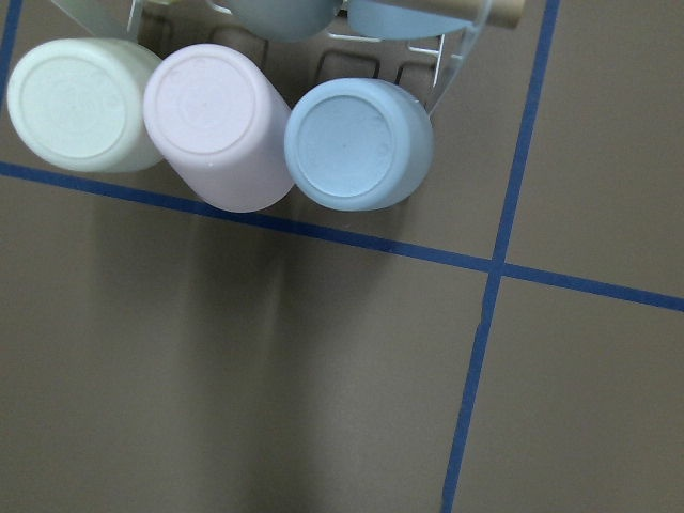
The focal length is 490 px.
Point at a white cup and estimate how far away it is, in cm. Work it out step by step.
Position in the image: (75, 90)
Opposite edges: (8, 105), (141, 105)
Span in the image = 141 - 8 = 133 px
Physical span ≈ 5.7 cm
Depth = focal length * physical span / span in the image = 490 * 5.7 / 133 = 21.0 cm
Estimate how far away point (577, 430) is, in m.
0.378
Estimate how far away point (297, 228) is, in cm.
37.7
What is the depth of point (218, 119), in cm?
21.4
